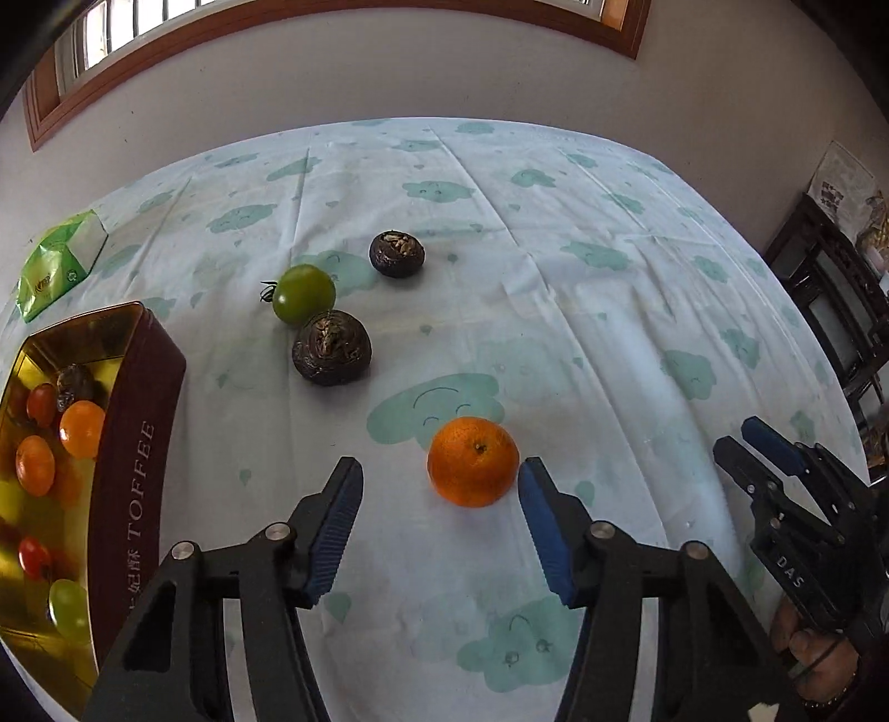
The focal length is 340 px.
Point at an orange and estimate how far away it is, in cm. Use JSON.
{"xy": [473, 461], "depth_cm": 12.9}
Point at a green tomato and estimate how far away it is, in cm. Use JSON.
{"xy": [303, 293], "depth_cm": 16.8}
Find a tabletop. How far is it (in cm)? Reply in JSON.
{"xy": [555, 278], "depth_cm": 23.2}
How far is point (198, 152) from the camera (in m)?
0.486
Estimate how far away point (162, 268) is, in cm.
21.2
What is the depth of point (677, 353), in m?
0.209
